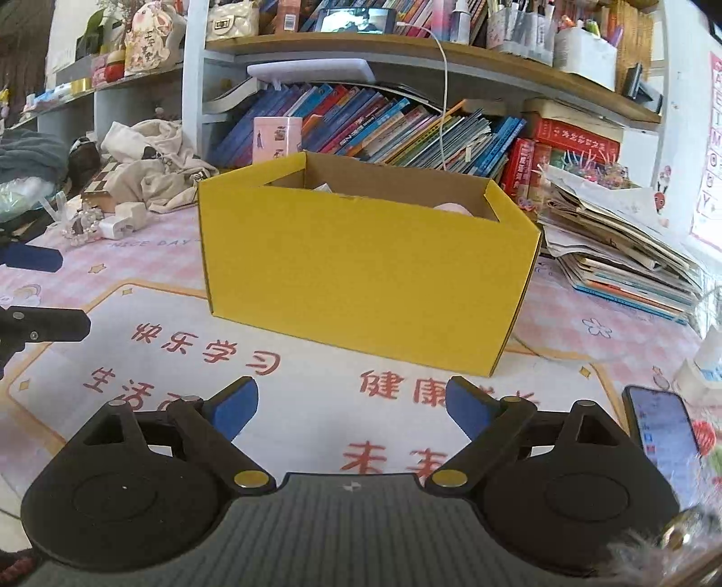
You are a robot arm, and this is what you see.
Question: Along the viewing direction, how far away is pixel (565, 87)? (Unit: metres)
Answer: The camera is 0.44 metres from pixel (565, 87).

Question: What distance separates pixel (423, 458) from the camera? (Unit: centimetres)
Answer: Roughly 18 centimetres from the viewpoint.

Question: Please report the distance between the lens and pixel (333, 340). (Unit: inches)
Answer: 10 inches or so.

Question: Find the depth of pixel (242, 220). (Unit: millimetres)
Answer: About 226 millimetres.

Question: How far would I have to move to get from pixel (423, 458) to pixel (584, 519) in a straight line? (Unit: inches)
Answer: approx 6 inches

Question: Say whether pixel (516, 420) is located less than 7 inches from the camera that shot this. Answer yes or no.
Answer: Yes.

